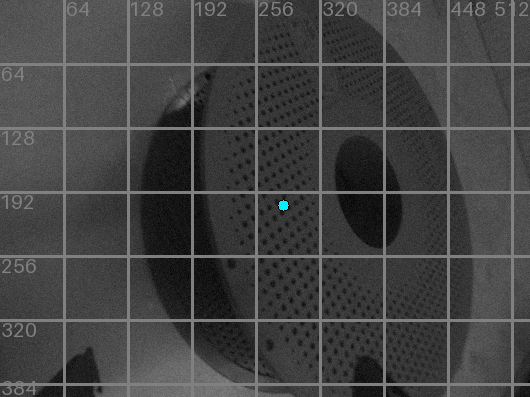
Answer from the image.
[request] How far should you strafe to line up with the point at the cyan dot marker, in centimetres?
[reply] right by 2.5 centimeters
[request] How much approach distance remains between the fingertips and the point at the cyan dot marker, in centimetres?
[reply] about 5.7 centimeters
